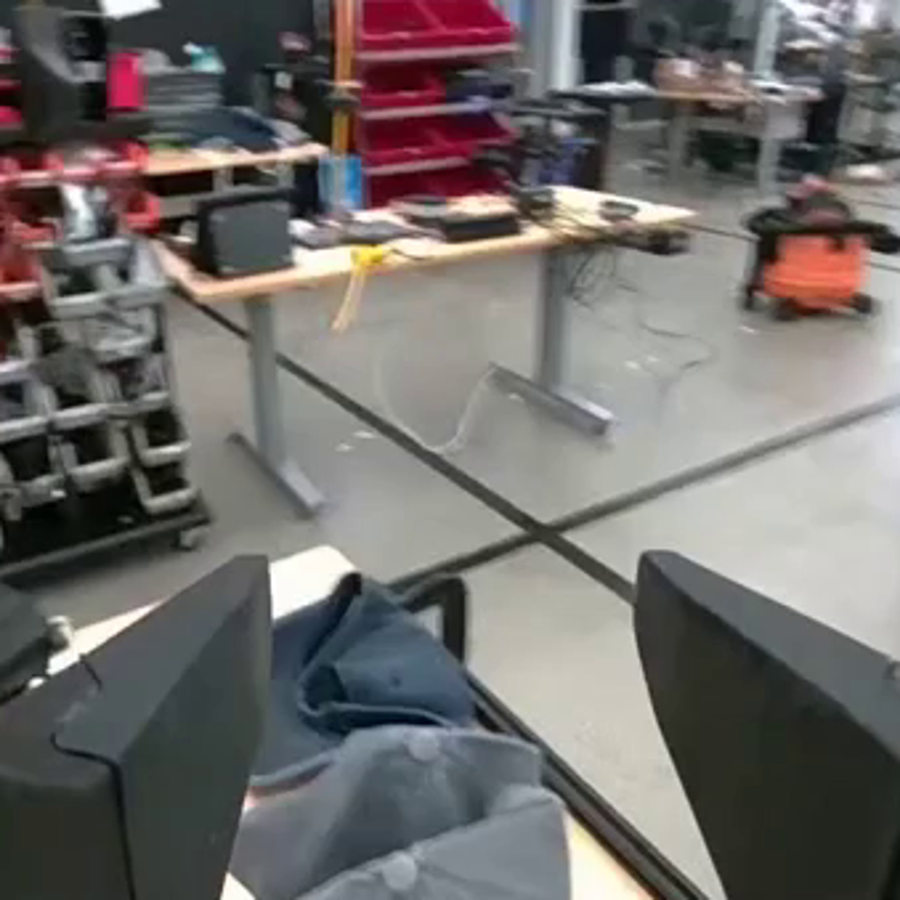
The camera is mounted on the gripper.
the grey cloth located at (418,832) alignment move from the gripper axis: 0.6 in to the right and 11.3 in down
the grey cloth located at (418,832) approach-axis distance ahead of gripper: 9.5 in
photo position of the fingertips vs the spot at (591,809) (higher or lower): higher
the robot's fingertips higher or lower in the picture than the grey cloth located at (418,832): higher
